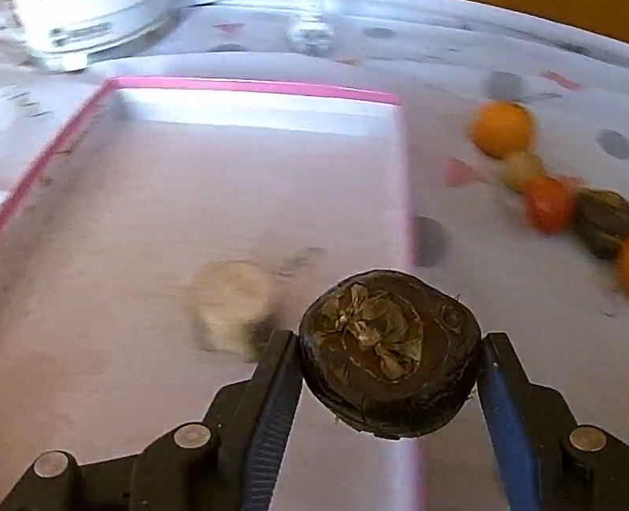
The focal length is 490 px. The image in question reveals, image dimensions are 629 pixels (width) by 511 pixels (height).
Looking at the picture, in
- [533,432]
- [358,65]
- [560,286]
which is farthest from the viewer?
[358,65]

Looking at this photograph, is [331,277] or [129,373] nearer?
[129,373]

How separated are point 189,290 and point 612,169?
287 mm

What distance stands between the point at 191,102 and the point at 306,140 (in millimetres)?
77

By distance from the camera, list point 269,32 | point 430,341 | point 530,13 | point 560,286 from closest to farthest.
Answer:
point 430,341, point 560,286, point 269,32, point 530,13

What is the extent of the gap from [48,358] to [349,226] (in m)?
0.151

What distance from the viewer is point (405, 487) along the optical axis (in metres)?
0.129

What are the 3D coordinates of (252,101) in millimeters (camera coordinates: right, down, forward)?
(-39, -92, 282)

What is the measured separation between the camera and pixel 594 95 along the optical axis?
1.045ft

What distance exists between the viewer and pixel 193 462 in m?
0.075

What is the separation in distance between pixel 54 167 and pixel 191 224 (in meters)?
0.090

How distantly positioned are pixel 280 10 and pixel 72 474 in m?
0.450

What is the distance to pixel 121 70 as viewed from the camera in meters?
0.333

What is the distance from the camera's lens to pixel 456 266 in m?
0.221

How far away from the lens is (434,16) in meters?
0.424

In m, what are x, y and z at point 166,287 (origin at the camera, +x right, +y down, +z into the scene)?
(-0.065, 0.015, 0.205)

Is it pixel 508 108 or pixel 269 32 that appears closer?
pixel 508 108

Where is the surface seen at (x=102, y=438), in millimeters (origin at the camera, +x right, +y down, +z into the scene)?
(-79, 67, 158)

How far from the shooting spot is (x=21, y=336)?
183 millimetres

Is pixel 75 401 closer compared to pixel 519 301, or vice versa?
pixel 75 401

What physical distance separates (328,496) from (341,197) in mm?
149

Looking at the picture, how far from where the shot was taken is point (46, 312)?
0.631ft

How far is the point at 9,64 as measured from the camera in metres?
0.362
